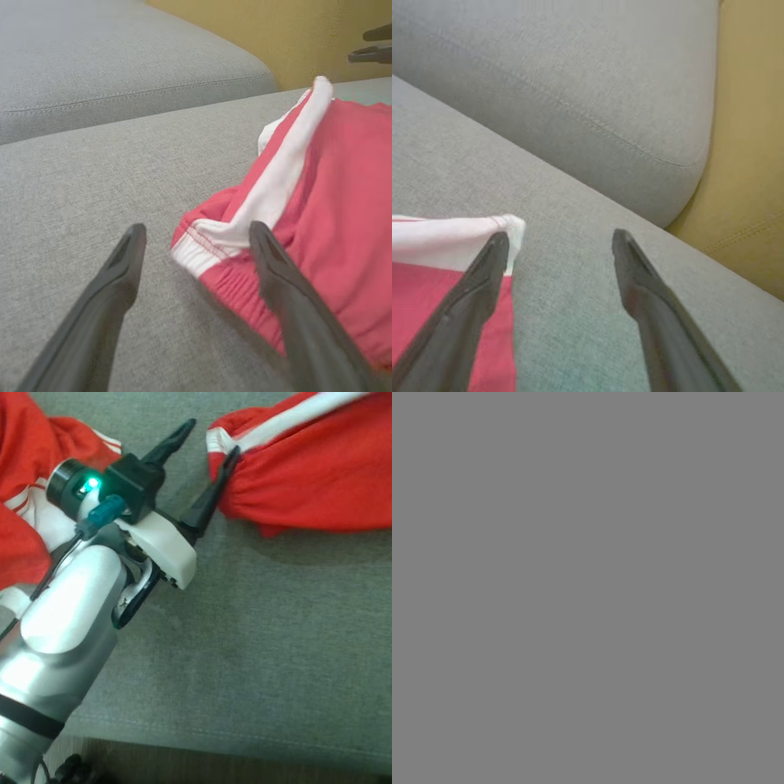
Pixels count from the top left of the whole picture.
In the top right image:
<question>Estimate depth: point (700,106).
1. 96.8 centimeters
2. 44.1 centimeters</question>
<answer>2.</answer>
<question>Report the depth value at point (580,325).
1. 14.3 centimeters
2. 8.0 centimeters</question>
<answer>1.</answer>
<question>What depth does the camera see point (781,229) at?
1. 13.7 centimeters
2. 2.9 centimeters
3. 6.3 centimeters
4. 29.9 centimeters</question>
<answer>4.</answer>
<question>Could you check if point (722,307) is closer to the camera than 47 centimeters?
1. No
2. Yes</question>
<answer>2.</answer>
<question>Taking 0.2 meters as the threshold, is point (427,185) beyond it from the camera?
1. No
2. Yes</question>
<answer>1.</answer>
